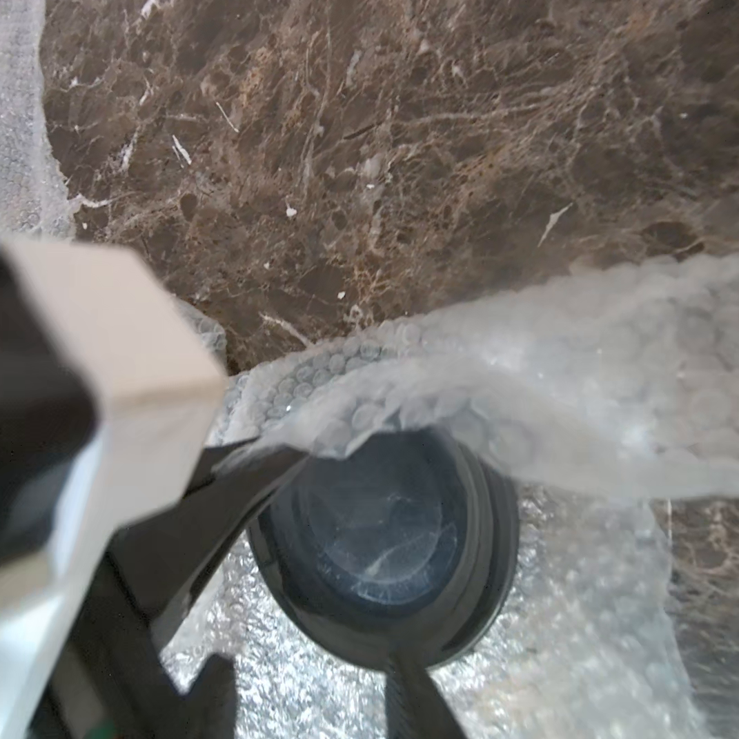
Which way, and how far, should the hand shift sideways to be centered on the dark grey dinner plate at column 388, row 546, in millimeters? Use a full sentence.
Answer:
Laterally, the dark grey dinner plate at column 388, row 546 lies away from the gripper tips by 39 mm right.
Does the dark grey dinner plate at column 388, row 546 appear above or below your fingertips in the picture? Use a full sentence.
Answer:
The dark grey dinner plate at column 388, row 546 appears above the fingertips in the picture.
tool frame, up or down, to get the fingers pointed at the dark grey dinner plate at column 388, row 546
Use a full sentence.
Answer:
In the gripper's frame, pointing straight at the dark grey dinner plate at column 388, row 546 requires the gripper to move down.
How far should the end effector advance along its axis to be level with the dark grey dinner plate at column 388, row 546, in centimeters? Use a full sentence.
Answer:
In the pointing direction, the distance still to close between the jaws and the dark grey dinner plate at column 388, row 546 is 12.1 cm.
